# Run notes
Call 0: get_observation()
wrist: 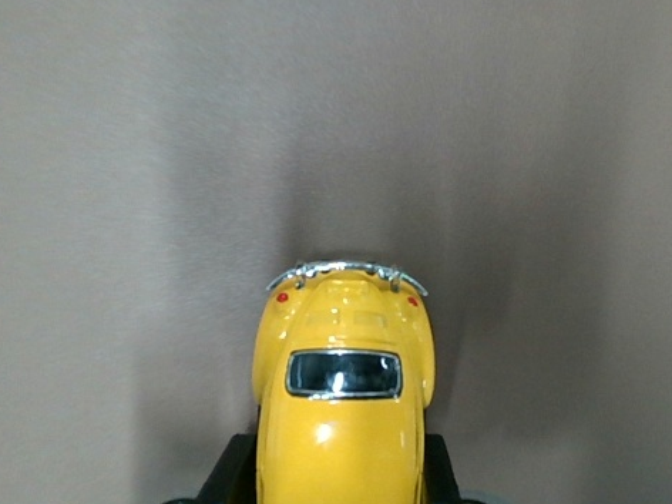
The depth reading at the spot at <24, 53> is 159 mm.
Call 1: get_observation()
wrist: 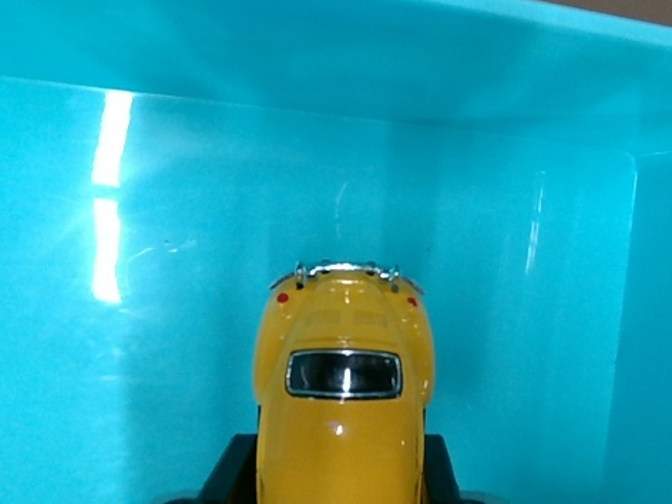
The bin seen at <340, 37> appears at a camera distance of 129 mm.
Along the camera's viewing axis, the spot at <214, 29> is 130 mm out.
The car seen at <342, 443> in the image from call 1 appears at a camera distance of 123 mm.
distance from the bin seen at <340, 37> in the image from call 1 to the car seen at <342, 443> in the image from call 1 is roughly 93 mm
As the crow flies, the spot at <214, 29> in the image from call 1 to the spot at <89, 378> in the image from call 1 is 130 mm.
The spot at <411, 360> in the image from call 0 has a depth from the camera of 132 mm.
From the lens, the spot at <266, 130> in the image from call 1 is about 195 mm away.
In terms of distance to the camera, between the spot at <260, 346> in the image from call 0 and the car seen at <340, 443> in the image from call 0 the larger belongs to the spot at <260, 346> in the image from call 0.
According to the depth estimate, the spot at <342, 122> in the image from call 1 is 198 mm from the camera.
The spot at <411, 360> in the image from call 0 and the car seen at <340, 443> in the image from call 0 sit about 26 mm from each other.
